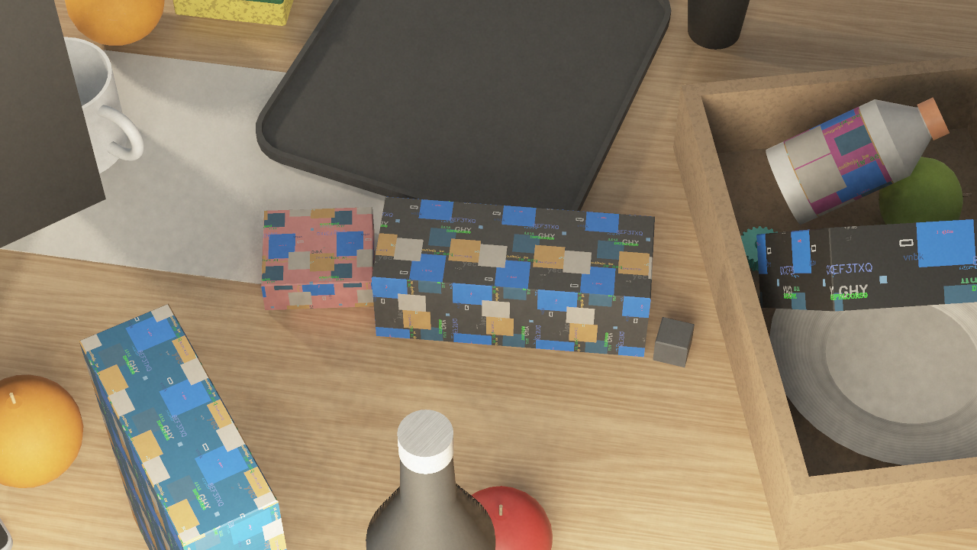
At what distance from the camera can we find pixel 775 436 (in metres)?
1.231

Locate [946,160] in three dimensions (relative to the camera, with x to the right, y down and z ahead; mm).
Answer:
(377, -94, 1471)

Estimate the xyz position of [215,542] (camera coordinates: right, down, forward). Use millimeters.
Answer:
(-156, 153, 1026)

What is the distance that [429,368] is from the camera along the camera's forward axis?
1348mm

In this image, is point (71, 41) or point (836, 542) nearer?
point (836, 542)

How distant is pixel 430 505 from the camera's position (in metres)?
0.986

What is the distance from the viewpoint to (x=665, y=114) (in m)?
1.506

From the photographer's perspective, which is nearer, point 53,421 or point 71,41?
point 53,421

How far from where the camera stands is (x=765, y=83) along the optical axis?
1425 mm

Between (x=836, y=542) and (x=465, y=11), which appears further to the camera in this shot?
(x=465, y=11)

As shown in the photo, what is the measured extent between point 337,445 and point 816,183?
0.409 m

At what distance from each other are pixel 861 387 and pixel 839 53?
0.354 meters

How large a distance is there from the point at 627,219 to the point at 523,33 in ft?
0.941

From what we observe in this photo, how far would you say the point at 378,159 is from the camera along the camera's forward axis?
1.470 m

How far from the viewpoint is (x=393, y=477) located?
1.290 meters

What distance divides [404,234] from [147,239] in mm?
228

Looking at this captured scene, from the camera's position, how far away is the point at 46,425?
1238 mm
